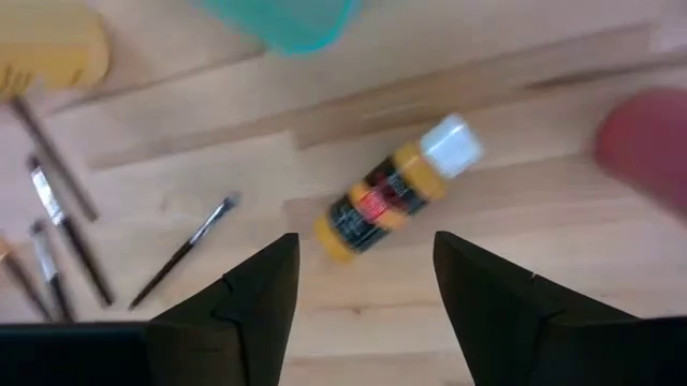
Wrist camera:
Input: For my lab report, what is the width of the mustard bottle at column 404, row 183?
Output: About 3.1 centimeters.
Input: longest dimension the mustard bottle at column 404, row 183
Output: Maybe 9.7 centimeters.
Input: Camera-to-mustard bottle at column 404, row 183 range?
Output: 17.5 centimeters from the camera.
